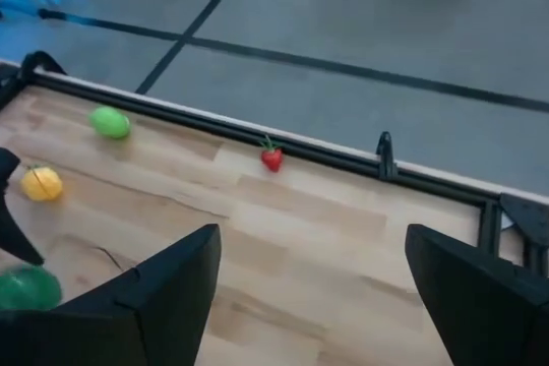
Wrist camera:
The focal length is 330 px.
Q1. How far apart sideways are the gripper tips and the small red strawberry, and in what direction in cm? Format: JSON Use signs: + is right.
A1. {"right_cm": -4.3}

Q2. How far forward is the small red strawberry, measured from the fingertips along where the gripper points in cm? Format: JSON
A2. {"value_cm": 37.8}

